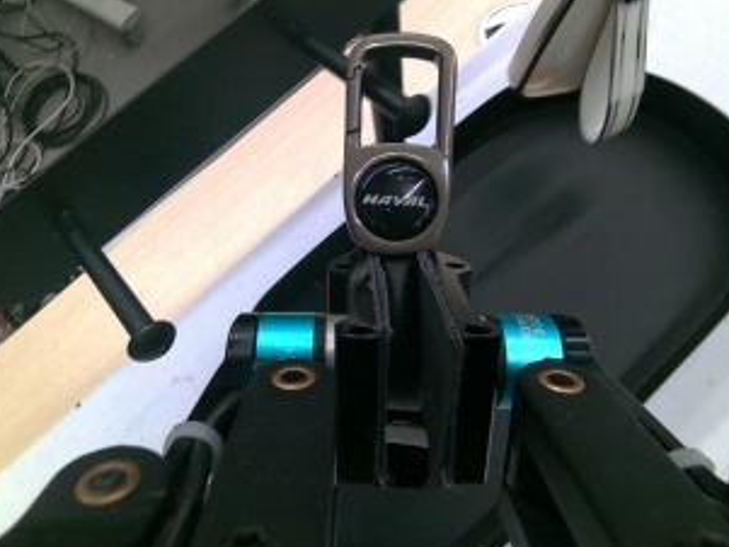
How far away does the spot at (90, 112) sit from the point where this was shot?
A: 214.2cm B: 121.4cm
B
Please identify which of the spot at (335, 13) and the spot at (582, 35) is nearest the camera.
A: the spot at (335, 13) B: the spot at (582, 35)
A
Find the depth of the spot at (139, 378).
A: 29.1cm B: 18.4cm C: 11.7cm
A
